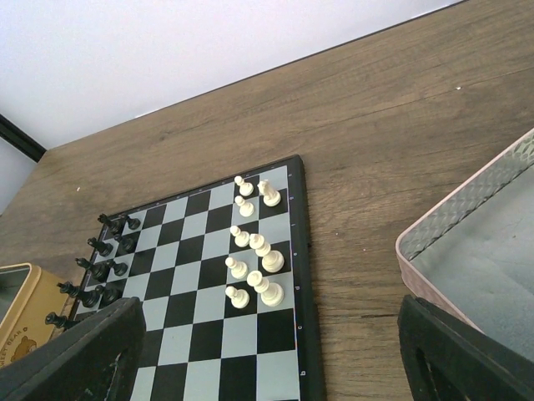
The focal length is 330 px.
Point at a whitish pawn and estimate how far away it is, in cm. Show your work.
Position in the image: (245, 187)
Edge pixels: (234, 181), (251, 193)
Apparent size = √((251 − 234)² + (193 − 181)²) = 21 px
Actual size ≈ 2.3 cm
Distance from the camera = focal length × actual size / apparent size = 330 × 2.3 / 21 = 36.1 cm
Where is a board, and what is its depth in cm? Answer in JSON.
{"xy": [210, 350], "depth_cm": 26.6}
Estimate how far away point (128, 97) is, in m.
0.642
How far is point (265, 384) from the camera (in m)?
0.233
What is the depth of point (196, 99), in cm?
58.0
